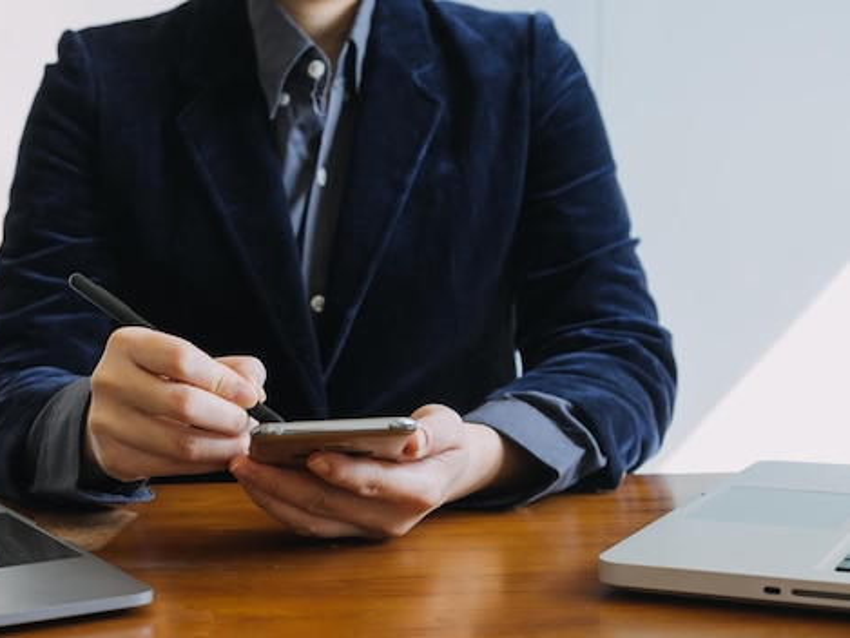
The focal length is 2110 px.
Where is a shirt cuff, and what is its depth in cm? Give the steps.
Position in the image: (539, 441)
Edges: (468, 414), (598, 468)
Span in pixels = sqrt((598 - 468)^2 + (468 - 414)^2) = 141 px
Physical span ≈ 9.9 cm
Distance from the camera = focal length * physical span / span in pixels = 2110 * 9.9 / 141 = 148.1 cm
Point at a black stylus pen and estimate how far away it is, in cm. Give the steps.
Position in the image: (140, 321)
Edges: (71, 276), (281, 421)
Span in pixels = sqrt((281 - 71)^2 + (421 - 276)^2) = 255 px
Physical span ≈ 16.7 cm
Distance from the camera = focal length * physical span / span in pixels = 2110 * 16.7 / 255 = 138.2 cm
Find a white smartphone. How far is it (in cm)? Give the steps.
Position in the image: (330, 439)
Edges: (252, 444), (415, 430)
Span in pixels = sqrt((415 - 252)^2 + (444 - 430)^2) = 164 px
Physical span ≈ 9.8 cm
Distance from the camera = focal length * physical span / span in pixels = 2110 * 9.8 / 164 = 126.1 cm
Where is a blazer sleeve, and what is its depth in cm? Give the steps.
Position in the image: (580, 290)
Edges: (548, 19), (606, 486)
Span in pixels = sqrt((606 - 548)^2 + (486 - 19)^2) = 471 px
Physical span ≈ 38.2 cm
Distance from the camera = focal length * physical span / span in pixels = 2110 * 38.2 / 471 = 171.1 cm
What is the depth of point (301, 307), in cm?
172.5
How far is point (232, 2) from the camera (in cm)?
183.3
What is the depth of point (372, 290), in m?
1.76
